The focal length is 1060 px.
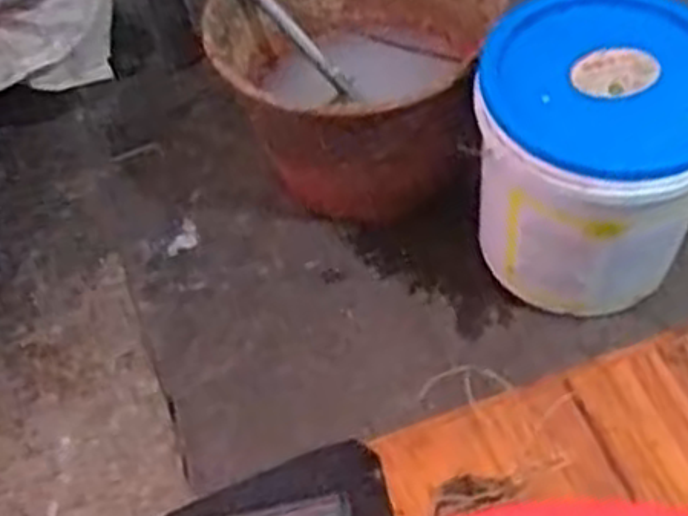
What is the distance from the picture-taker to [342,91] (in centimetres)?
135.3

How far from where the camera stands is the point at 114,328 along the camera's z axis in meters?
1.236

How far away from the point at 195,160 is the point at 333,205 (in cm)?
24.3

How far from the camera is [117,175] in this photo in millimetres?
1445

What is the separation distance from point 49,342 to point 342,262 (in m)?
0.349

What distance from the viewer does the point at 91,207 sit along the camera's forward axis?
4.641 ft

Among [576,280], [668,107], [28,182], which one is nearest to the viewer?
[668,107]

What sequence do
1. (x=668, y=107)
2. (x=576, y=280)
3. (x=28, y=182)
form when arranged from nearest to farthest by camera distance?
(x=668, y=107), (x=576, y=280), (x=28, y=182)

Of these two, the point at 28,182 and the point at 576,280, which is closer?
the point at 576,280

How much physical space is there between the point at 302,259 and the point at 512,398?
77.7cm

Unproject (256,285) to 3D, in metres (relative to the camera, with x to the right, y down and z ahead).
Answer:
(-0.103, 0.033, 1.260)

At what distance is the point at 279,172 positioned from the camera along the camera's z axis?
4.254 ft

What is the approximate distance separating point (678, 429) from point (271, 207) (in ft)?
2.891

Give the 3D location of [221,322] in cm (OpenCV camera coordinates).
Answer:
(-14.2, 7.6, 124.3)

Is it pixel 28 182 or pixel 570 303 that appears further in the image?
pixel 28 182

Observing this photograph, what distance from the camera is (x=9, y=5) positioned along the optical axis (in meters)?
1.272

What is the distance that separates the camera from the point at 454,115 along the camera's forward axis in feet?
3.648

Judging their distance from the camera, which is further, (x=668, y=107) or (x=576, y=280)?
(x=576, y=280)

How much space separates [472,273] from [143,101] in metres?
0.568

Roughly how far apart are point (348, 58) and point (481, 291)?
35.0 cm

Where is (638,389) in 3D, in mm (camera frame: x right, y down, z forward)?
(140, 63, 499)

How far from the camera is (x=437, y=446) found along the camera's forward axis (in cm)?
50.0

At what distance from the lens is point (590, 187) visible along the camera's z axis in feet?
3.225
